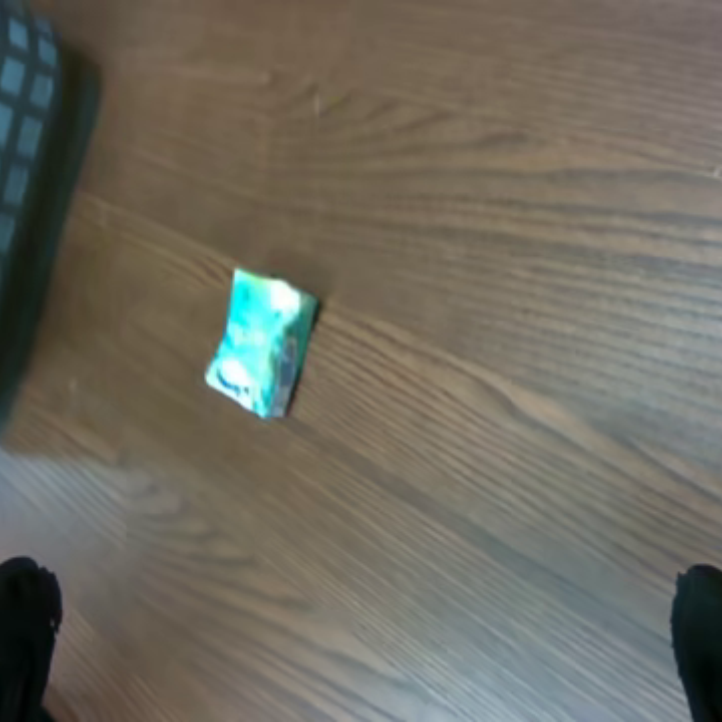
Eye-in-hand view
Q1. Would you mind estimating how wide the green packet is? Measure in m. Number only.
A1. 0.05

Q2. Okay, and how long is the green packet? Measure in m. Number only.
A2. 0.07

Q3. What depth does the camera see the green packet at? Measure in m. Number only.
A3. 0.36

